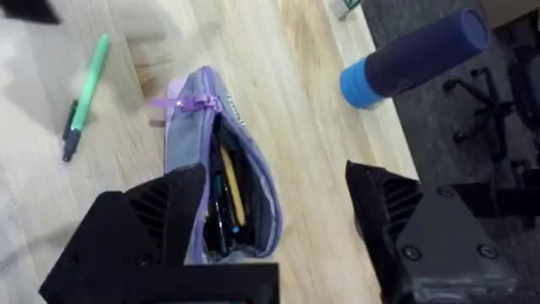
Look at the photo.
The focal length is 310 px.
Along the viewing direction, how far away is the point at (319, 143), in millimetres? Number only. 462
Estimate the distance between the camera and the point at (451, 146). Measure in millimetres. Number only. 1996
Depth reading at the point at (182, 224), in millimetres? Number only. 148
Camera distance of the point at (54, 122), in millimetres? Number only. 314
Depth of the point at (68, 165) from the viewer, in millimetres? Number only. 313
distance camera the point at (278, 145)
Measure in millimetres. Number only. 429
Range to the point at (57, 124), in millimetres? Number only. 314
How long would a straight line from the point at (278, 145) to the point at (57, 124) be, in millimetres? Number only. 254
